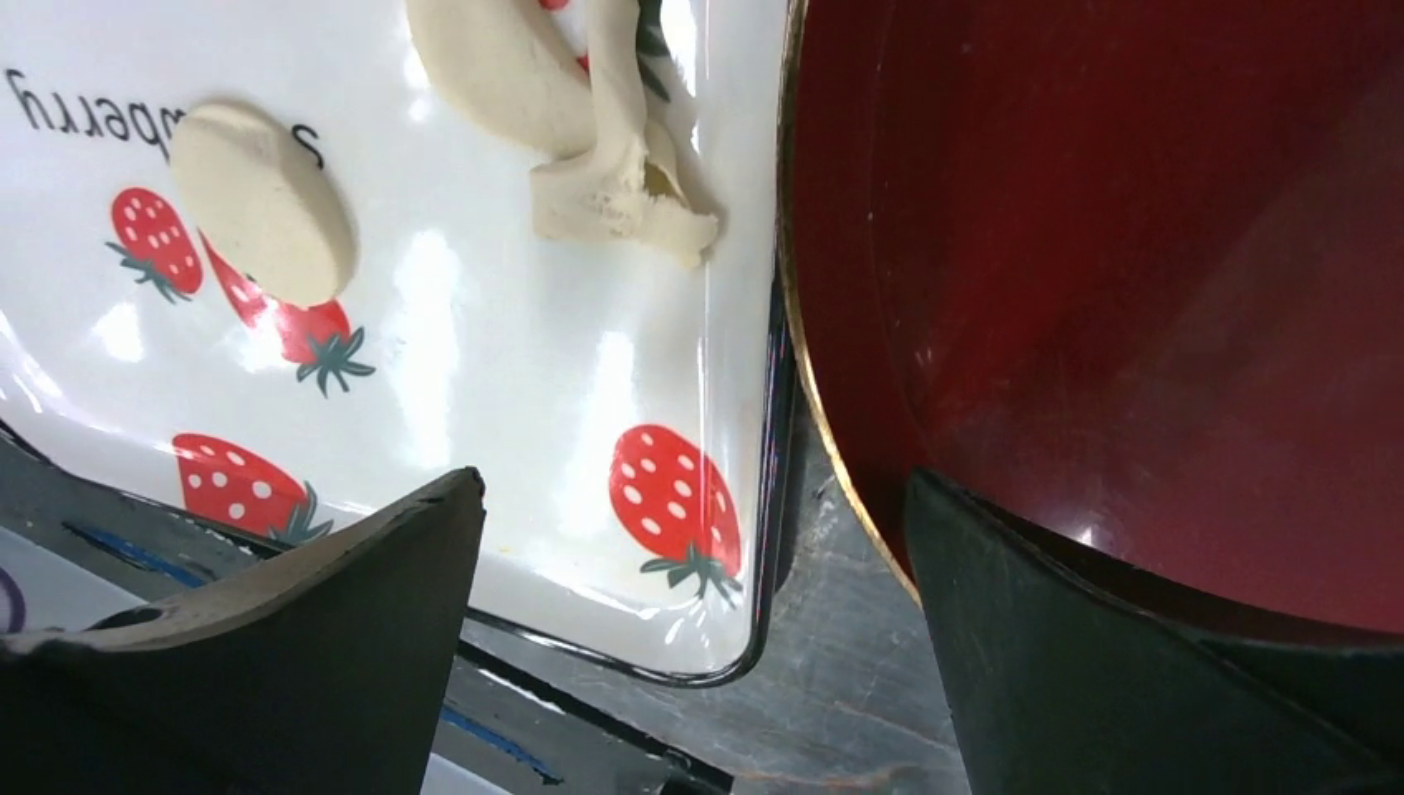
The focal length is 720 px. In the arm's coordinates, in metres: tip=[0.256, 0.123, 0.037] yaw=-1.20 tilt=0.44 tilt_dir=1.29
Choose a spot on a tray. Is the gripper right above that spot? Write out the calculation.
Tray: at (568, 365)
Going straight down, the gripper lands at: (734, 408)
Offset right in the picture ≈ -0.046 m
Offset up in the picture ≈ 0.001 m
Picture right, in the arm's axes = (cos(yaw), sin(yaw)) = (cos(-1.20), sin(-1.20)) = (0.362, -0.932)
Picture up, in the arm's axes = (-sin(yaw), cos(yaw)) = (0.932, 0.362)
Move = offset right × picture right + offset up × picture up = -0.046 × (0.362, -0.932) + 0.001 × (0.932, 0.362) = (-0.016, 0.043) m
New position = tip + move = (0.256, 0.123) + (-0.016, 0.043) = (0.240, 0.166) m
Length of the move = √((-0.016)² + 0.043²) = 0.046 m
Lined up (within 0.02 m)? 0.046 ≥ 0.02, so no
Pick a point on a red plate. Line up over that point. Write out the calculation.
Red plate: at (1095, 257)
Going straight down, the gripper lands at: (734, 408)
Offset right in the picture ≈ 0.065 m
Offset up in the picture ≈ 0.048 m
Picture right, in the arm's axes = (cos(yaw), sin(yaw)) = (cos(-1.20), sin(-1.20)) = (0.362, -0.932)
Picture up, in the arm's axes = (-sin(yaw), cos(yaw)) = (0.932, 0.362)
Move = offset right × picture right + offset up × picture up = 0.065 × (0.362, -0.932) + 0.048 × (0.932, 0.362) = (0.068, -0.043) m
New position = tip + move = (0.256, 0.123) + (0.068, -0.043) = (0.324, 0.080) m
Length of the move = √(0.068² + (-0.043)²) = 0.080 m
Already lined up (within 0.02 m)? 0.080 ≥ 0.02, so no
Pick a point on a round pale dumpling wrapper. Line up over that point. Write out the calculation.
Round pale dumpling wrapper: at (255, 189)
Going straight down, the gripper lands at: (734, 408)
Offset right in the picture ≈ -0.126 m
Offset up in the picture ≈ 0.041 m
Picture right, in the arm's axes = (cos(yaw), sin(yaw)) = (cos(-1.20), sin(-1.20)) = (0.362, -0.932)
Picture up, in the arm's axes = (-sin(yaw), cos(yaw)) = (0.932, 0.362)
Move = offset right × picture right + offset up × picture up = -0.126 × (0.362, -0.932) + 0.041 × (0.932, 0.362) = (-0.007, 0.132) m
New position = tip + move = (0.256, 0.123) + (-0.007, 0.132) = (0.249, 0.255) m
Length of the move = √((-0.007)² + 0.132²) = 0.132 m
Already lined up (within 0.02 m)? 0.132 ≥ 0.02, so no
